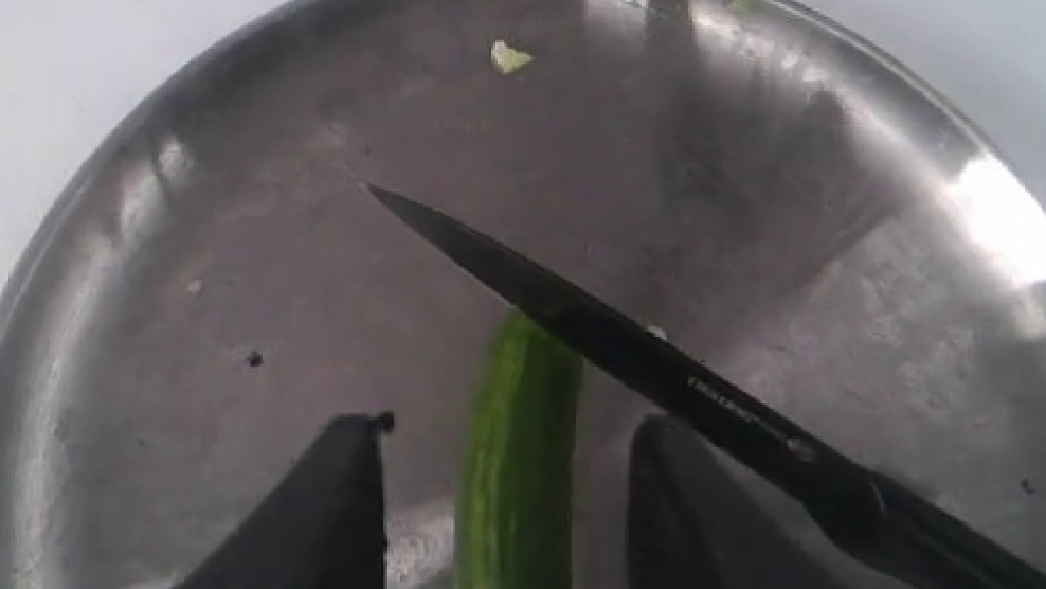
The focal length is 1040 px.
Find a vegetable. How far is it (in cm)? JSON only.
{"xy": [519, 581], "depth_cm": 20.5}
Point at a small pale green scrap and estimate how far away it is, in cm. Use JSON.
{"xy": [509, 60], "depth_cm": 27.5}
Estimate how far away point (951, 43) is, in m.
0.304
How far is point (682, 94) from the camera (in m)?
0.278
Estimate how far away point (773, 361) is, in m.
0.250
